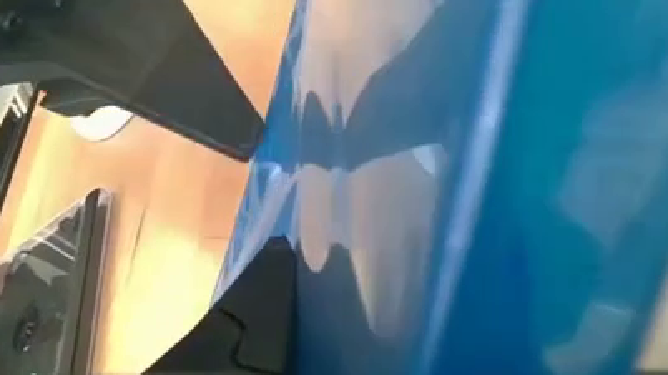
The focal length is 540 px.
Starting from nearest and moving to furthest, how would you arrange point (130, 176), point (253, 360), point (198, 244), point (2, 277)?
1. point (253, 360)
2. point (198, 244)
3. point (130, 176)
4. point (2, 277)

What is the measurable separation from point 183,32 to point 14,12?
0.147 ft

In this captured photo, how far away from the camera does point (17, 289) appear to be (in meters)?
0.316

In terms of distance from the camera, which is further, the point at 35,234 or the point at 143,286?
the point at 35,234

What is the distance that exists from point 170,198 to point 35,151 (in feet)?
0.719

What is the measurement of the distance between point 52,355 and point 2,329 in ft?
0.266

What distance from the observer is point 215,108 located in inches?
6.20

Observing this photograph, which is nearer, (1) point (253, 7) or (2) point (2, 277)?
(1) point (253, 7)

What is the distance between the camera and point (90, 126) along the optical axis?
33.8cm

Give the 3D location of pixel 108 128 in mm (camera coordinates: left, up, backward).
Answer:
(139, 36, -318)

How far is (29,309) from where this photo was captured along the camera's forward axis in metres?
0.294

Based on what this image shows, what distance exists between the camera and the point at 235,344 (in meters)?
0.061

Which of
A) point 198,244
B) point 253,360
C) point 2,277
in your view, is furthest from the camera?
point 2,277

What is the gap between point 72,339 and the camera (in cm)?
25.1

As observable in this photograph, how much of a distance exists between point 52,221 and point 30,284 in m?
0.040

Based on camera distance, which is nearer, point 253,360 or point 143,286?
point 253,360

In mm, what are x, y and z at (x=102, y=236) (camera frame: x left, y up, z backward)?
(122, -26, -272)

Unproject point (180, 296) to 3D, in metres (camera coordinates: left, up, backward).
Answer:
(0.063, -0.044, -0.215)

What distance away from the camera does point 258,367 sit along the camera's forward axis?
5.7cm

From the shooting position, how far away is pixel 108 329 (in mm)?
239

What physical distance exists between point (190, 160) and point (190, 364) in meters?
0.199

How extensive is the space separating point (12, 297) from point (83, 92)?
22.7cm

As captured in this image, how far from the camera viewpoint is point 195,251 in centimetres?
21.9
